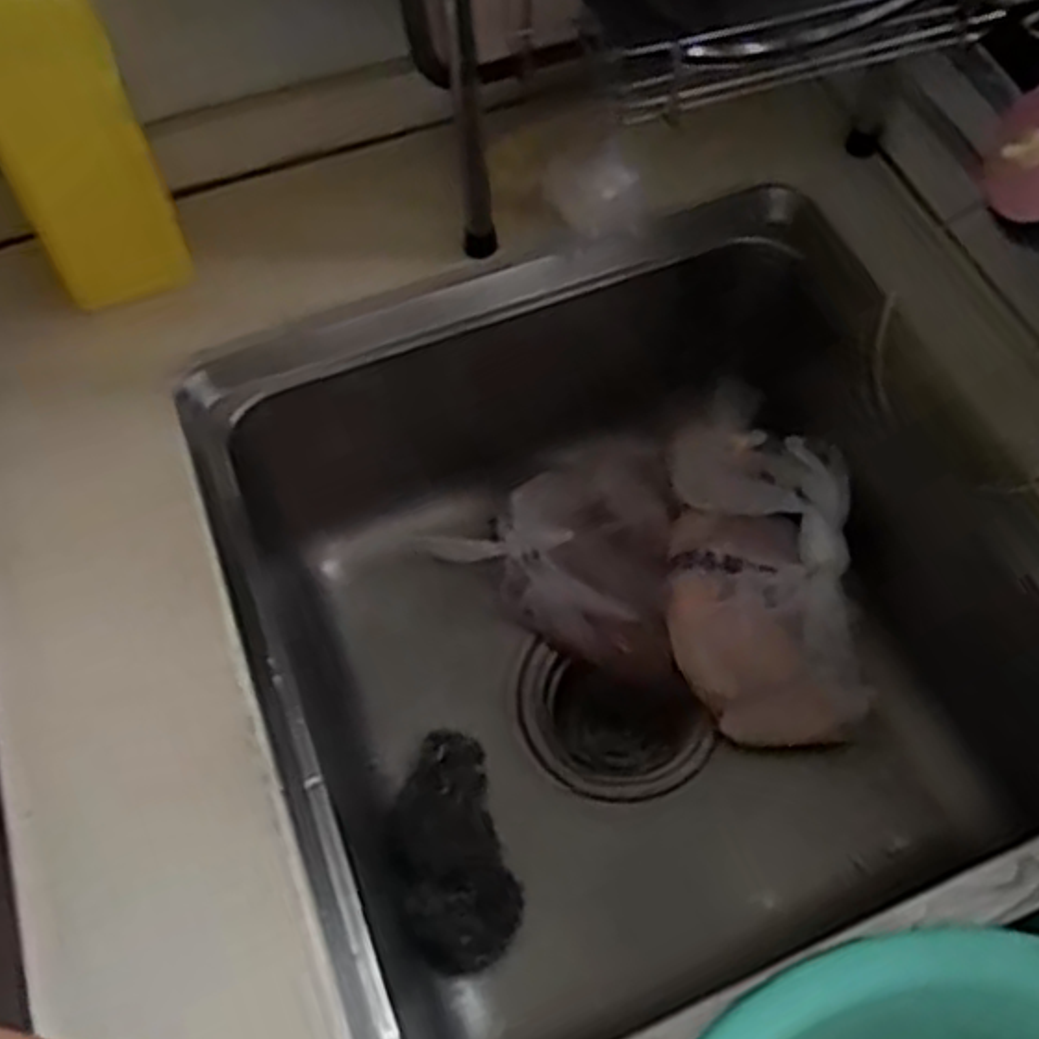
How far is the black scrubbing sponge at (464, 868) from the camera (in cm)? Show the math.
Edge pixels: (422, 739), (486, 970)
Actual size ~ 14.6 cm
Size in the image = sqrt((486 - 422)**2 + (970 - 739)**2) = 240 px
Focal length ~ 1120 px
Distance from the camera = focal length * actual size / size in the image = 1120 * 14.6 / 240 = 68.1 cm
